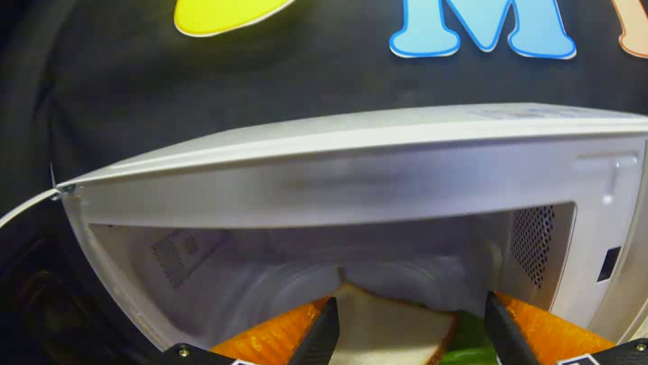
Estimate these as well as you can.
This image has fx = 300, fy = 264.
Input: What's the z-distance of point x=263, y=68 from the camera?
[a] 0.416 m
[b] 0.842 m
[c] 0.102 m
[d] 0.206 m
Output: a
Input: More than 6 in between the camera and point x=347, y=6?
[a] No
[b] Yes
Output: b
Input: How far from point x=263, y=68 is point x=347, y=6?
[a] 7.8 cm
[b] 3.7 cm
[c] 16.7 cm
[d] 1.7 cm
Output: c
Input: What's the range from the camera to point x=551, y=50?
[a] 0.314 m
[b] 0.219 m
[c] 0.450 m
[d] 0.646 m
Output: a
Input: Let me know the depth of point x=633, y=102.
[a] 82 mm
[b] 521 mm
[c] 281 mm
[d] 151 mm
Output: c
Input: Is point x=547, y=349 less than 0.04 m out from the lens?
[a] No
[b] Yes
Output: a
